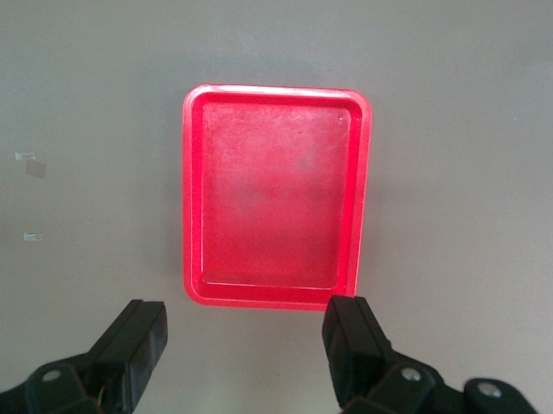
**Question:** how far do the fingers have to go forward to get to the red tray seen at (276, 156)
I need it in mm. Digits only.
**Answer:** 393

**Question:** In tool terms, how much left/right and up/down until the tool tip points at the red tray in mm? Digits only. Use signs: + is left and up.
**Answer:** -22, 66

